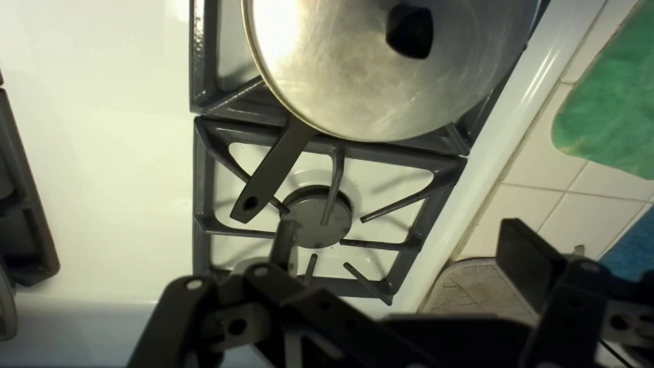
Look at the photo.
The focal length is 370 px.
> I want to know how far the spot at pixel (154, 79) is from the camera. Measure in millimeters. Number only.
309
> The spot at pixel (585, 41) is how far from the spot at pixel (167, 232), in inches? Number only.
17.2
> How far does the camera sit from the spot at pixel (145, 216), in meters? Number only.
0.395
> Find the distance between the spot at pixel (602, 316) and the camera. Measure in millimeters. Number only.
88
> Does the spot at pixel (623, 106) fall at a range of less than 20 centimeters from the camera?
no
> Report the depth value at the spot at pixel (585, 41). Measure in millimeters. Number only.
310
